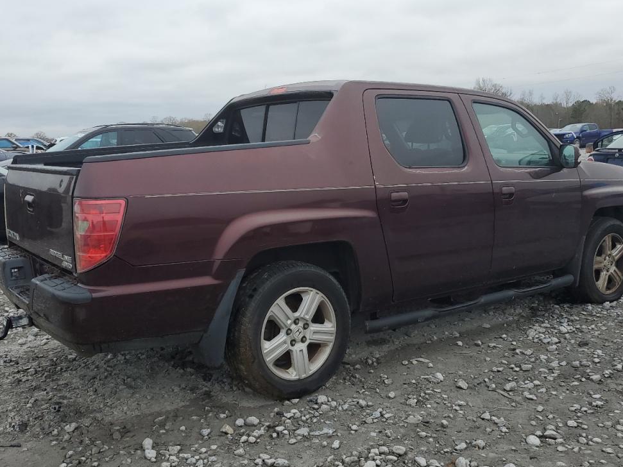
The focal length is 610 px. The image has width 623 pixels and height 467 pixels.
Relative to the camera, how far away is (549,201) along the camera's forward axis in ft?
16.2

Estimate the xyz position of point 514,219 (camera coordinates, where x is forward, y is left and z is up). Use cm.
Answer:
(466, -154, 10)

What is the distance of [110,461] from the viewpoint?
3081 millimetres

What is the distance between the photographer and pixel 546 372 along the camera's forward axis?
4127mm

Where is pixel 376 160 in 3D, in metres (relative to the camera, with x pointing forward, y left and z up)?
(3.90, -0.41, 0.46)

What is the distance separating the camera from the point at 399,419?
347 cm

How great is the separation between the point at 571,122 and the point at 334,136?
227 ft

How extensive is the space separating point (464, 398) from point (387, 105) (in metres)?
1.97

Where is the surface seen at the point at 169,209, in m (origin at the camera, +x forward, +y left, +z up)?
(3.12, 0.72, 0.12)

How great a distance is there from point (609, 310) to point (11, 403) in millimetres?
4821

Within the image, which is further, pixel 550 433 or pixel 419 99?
pixel 419 99

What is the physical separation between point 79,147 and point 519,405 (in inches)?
383

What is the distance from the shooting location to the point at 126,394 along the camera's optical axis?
383 cm

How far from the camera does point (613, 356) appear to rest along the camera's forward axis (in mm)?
4379

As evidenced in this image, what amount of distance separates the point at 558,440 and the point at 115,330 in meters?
2.39

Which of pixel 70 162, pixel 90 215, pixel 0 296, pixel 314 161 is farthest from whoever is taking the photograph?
pixel 0 296

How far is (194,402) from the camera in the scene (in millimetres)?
3705

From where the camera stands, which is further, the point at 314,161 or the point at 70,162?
the point at 70,162

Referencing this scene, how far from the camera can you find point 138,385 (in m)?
3.95

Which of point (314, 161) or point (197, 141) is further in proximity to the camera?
point (197, 141)

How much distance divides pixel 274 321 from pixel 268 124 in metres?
1.61

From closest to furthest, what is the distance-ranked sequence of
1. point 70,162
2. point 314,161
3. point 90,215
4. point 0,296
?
point 90,215, point 314,161, point 70,162, point 0,296

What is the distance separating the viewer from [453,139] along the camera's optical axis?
448 centimetres
